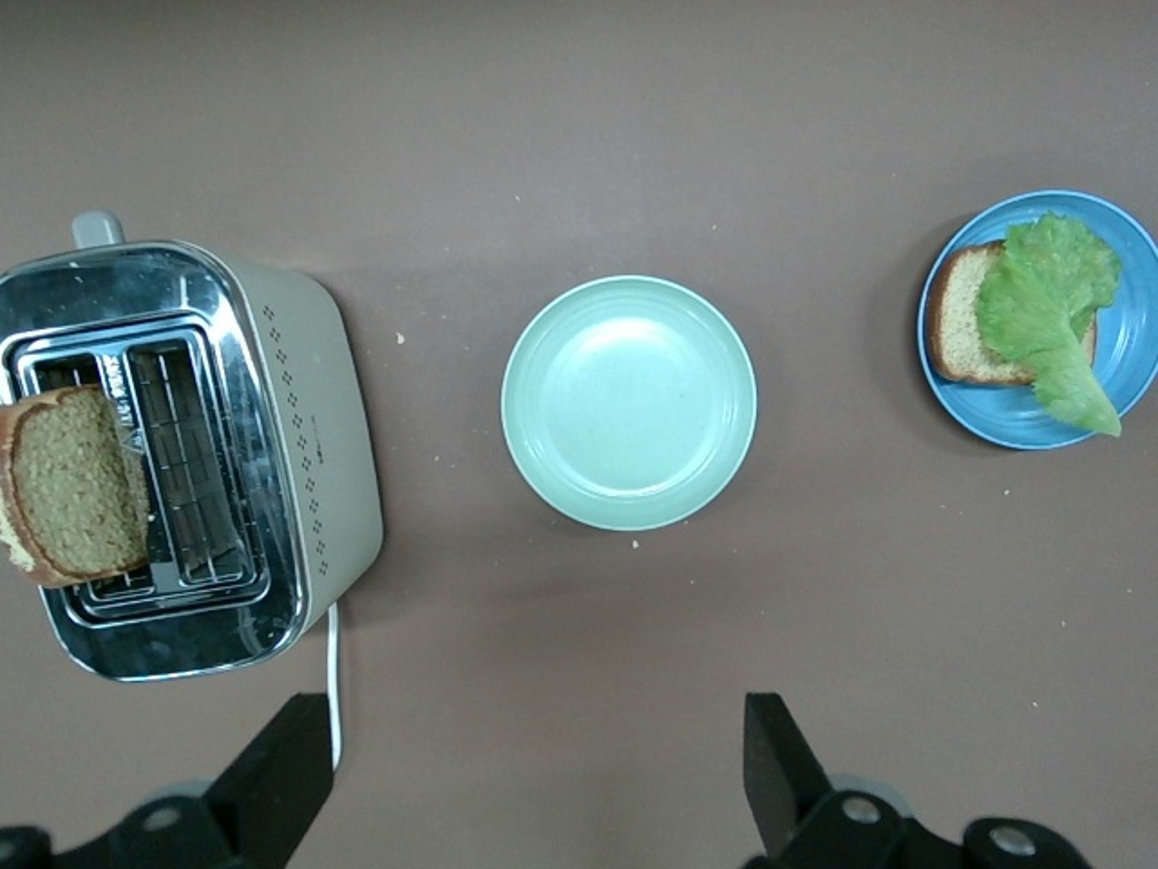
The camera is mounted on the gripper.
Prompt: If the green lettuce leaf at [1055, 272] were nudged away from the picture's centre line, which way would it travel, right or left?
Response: right

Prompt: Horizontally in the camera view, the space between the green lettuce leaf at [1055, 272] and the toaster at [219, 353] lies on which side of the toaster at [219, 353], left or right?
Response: right

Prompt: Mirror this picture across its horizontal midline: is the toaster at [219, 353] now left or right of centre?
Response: left

